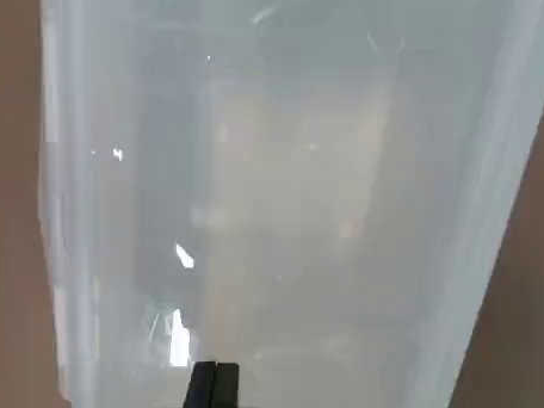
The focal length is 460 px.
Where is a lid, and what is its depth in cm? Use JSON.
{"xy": [303, 160], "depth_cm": 25.5}
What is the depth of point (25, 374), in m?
0.328
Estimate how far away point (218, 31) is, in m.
0.231
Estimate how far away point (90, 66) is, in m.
0.237
